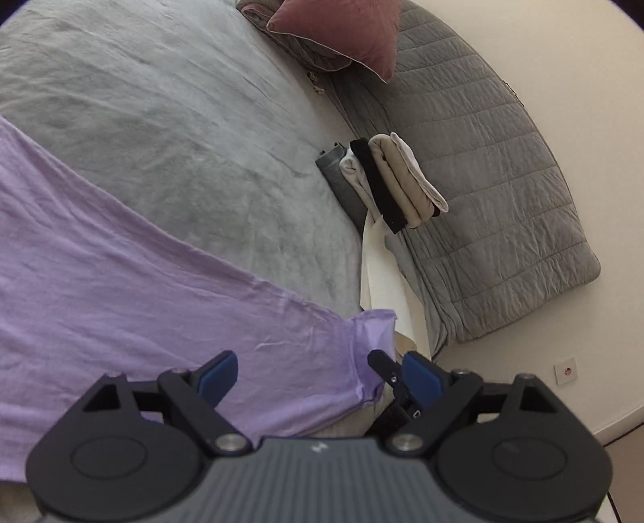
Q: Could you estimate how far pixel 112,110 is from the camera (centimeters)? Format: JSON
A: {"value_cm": 16.0}
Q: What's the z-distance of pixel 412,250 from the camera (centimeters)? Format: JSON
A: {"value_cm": 82.4}
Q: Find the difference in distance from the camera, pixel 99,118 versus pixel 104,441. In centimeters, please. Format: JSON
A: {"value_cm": 10.1}
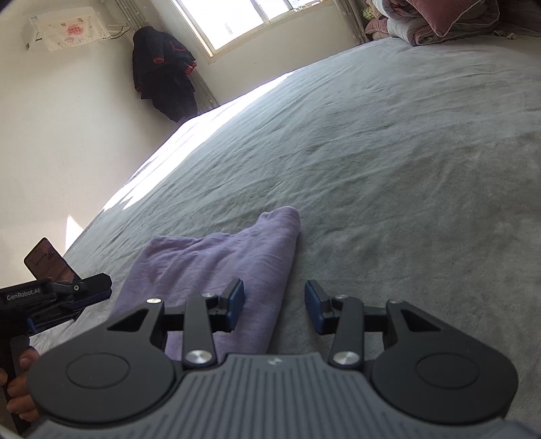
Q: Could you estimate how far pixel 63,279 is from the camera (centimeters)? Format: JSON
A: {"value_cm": 35.5}
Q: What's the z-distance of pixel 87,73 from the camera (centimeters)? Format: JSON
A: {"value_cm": 149.8}
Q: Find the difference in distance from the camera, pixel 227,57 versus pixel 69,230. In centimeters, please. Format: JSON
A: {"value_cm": 86.1}
